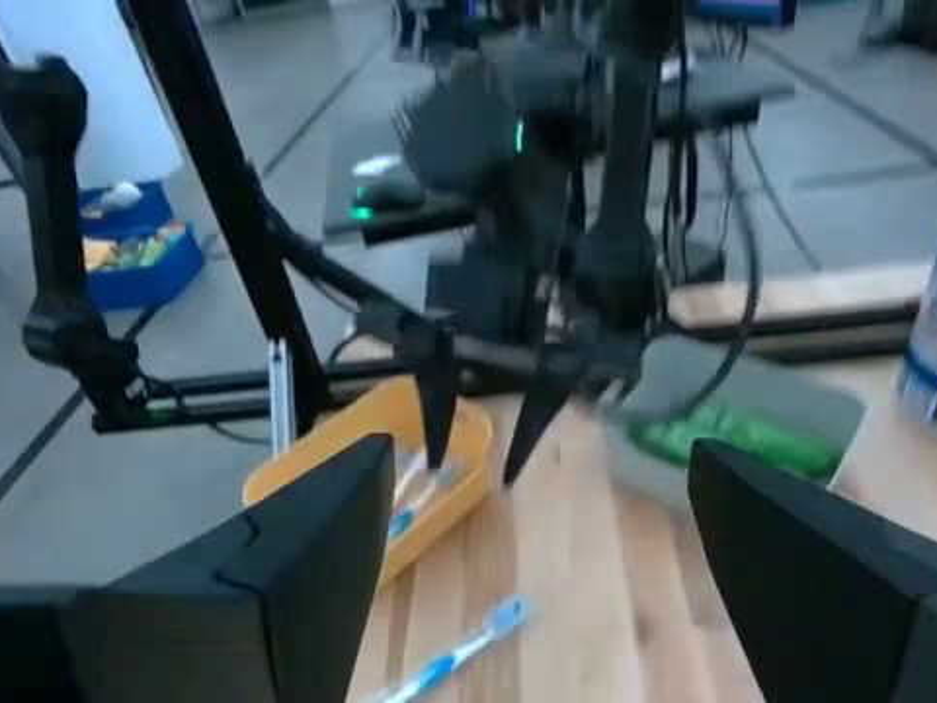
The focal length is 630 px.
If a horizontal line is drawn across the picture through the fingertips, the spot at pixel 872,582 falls below it.
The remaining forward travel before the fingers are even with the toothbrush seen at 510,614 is 302 millimetres.
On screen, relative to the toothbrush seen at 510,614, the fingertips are higher.
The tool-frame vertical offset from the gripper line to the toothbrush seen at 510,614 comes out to 314 millimetres down.
